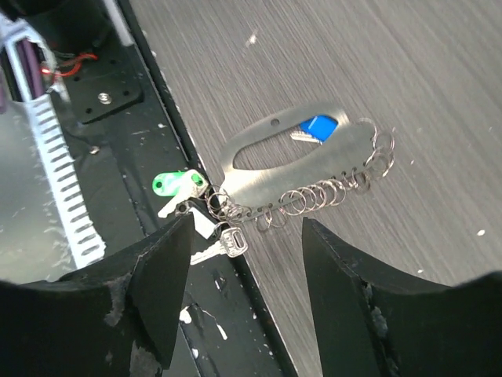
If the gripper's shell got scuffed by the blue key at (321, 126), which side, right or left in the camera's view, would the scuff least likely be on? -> Left.
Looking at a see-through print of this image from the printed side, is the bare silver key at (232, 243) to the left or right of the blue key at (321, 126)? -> Left.
